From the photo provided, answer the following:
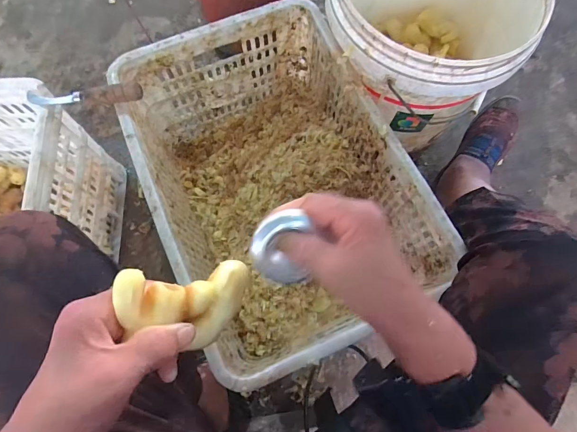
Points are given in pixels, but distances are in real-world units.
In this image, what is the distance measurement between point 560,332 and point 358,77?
1.327 feet

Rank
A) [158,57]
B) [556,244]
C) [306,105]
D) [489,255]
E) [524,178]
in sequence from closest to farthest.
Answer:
[556,244]
[489,255]
[158,57]
[306,105]
[524,178]

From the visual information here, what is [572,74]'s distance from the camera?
86.1cm

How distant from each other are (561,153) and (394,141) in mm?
611

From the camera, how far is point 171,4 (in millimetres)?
896

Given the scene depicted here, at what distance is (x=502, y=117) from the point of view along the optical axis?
0.653 m

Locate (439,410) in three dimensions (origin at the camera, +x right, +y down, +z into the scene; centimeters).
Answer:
(11.4, 14.7, 26.3)

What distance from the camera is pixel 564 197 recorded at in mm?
815

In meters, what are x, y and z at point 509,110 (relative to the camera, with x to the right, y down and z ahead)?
(0.423, -0.202, 0.650)

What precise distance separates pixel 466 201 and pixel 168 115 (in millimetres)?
571

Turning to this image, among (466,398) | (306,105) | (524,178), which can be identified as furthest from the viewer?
(524,178)

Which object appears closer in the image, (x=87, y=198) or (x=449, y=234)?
(x=449, y=234)

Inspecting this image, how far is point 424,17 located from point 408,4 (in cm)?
3.8

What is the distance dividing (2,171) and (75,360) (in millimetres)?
678

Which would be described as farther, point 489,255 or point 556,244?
point 489,255

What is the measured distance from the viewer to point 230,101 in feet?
2.349

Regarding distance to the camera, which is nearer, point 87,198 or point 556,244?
point 556,244

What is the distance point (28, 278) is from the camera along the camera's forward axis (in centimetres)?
31.9

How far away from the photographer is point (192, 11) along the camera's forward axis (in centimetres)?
86.4

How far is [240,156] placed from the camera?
70.8 centimetres

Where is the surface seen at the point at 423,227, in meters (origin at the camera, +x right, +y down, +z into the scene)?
(0.202, 0.017, 0.514)

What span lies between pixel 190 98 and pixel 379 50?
1.239 feet

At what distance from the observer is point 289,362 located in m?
0.411
